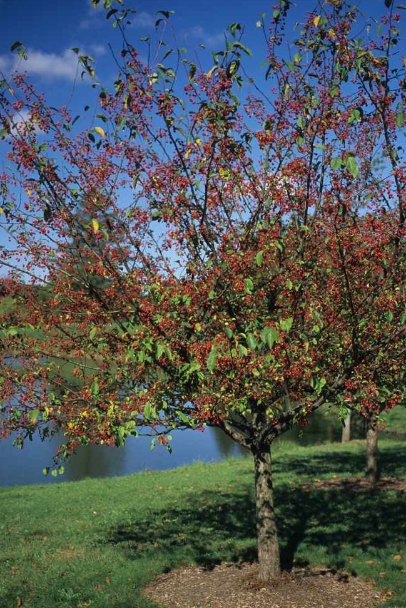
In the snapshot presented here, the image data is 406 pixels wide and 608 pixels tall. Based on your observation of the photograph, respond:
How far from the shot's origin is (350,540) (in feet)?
34.1

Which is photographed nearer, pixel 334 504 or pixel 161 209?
pixel 161 209

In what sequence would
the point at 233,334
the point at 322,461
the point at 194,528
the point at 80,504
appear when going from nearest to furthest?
the point at 233,334 → the point at 194,528 → the point at 80,504 → the point at 322,461

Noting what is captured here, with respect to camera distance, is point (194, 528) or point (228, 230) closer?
point (228, 230)

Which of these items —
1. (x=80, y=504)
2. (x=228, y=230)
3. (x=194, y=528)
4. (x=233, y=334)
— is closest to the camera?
(x=233, y=334)

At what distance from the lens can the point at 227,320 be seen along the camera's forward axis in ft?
22.3

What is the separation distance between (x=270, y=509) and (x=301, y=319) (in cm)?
317

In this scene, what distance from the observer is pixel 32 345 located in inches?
293

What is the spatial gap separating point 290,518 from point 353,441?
13131 mm

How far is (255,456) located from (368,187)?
4339 mm

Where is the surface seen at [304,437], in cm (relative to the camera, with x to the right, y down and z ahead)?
(526, 694, 2854)

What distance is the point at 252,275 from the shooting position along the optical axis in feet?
25.2

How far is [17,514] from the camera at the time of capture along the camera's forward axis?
13.9 metres

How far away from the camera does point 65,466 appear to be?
970 inches

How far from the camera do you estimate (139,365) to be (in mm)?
7376

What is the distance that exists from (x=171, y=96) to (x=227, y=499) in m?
10.6

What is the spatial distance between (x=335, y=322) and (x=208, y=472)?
13127 millimetres

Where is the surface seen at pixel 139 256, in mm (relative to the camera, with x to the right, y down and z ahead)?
(-892, -671, 7783)

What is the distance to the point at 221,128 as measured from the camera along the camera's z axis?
23.7 feet

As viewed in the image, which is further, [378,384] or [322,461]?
[322,461]

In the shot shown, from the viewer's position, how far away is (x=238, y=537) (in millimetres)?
10923

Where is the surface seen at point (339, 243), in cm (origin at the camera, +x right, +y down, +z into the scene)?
(160, -71, 646)

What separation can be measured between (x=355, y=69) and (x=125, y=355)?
14.8 ft
